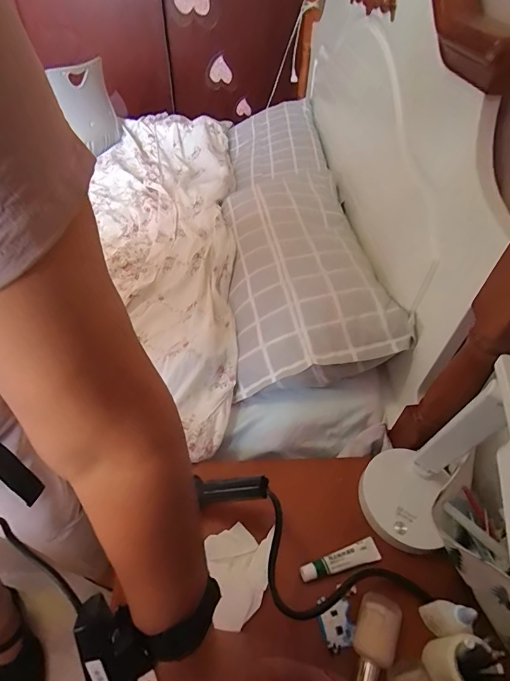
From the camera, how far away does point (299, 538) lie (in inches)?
20.42

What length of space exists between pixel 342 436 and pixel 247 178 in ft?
2.581

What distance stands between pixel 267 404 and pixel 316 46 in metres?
1.258

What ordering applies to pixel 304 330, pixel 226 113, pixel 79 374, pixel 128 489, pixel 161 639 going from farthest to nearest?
1. pixel 226 113
2. pixel 304 330
3. pixel 161 639
4. pixel 128 489
5. pixel 79 374

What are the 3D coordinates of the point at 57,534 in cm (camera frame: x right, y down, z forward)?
(-32.8, 32.3, 61.1)

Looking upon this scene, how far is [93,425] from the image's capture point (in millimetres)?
204

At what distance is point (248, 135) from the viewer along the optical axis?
4.250 ft

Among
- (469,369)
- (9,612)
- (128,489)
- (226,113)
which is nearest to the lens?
(128,489)

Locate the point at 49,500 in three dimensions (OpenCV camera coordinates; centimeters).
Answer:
(-31.5, 24.5, 56.4)

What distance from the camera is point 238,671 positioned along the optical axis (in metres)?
0.308

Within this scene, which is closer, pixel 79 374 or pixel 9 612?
pixel 79 374

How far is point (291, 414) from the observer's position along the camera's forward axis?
2.256ft

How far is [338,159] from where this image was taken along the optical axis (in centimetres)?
118.4

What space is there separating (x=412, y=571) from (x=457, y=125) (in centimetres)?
66.5

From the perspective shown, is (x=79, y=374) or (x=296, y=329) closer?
(x=79, y=374)

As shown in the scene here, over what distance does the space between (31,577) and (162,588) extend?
0.935 metres

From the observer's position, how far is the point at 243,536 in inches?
20.33

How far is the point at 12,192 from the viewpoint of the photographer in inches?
5.44

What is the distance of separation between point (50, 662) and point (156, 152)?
1495 mm

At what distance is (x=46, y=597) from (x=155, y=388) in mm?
1010

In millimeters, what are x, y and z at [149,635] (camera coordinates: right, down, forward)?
(-75, 210, 262)

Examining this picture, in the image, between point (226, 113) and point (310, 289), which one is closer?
point (310, 289)

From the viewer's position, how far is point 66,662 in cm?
84.5
